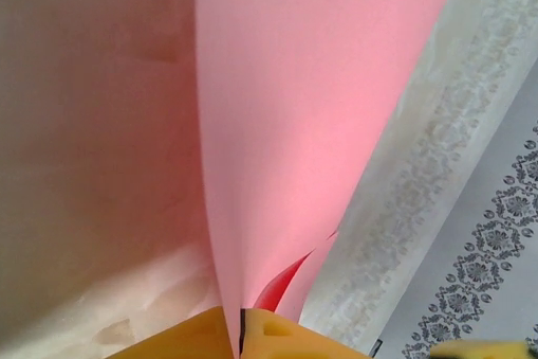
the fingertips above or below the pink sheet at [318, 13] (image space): below
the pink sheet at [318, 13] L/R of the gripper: right
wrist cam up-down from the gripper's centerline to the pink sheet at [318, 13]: up by 64 mm
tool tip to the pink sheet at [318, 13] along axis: 38 mm
